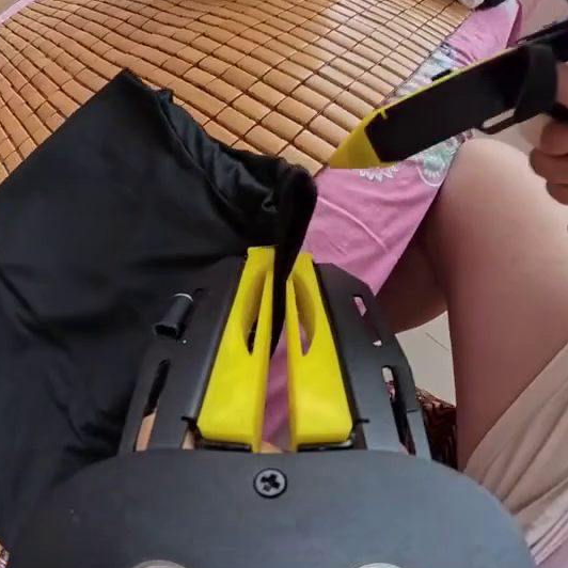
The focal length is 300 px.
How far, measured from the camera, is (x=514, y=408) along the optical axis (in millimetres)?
223

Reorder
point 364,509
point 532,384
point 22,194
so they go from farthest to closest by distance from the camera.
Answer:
1. point 22,194
2. point 532,384
3. point 364,509

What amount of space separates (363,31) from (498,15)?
497mm

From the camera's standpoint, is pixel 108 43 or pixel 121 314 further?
pixel 108 43

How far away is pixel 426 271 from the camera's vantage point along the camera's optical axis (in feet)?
1.509

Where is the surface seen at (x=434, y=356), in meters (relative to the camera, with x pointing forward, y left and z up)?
(0.935, -0.503, -0.253)

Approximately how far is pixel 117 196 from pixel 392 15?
1.856ft

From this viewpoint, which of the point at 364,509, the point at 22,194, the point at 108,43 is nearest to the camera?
the point at 364,509

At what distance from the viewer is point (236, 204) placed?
27.8 cm

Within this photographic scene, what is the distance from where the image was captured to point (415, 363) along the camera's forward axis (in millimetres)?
930

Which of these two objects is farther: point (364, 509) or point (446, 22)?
point (446, 22)

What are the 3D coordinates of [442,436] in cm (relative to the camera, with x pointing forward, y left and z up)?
(42.0, -25.4, -25.3)

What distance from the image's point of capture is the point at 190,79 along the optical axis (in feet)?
1.116

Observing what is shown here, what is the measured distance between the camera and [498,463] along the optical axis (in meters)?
0.218

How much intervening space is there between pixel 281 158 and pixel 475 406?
34.7 centimetres

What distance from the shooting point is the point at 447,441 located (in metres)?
0.398

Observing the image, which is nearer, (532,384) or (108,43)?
(532,384)

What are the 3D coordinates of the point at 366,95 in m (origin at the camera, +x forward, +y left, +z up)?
(0.341, -0.112, 0.249)

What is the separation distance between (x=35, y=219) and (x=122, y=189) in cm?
12.3

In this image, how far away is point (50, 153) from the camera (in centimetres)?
29.5

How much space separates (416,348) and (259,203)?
871mm

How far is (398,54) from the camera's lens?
364 millimetres

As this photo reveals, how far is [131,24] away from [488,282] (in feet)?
2.328
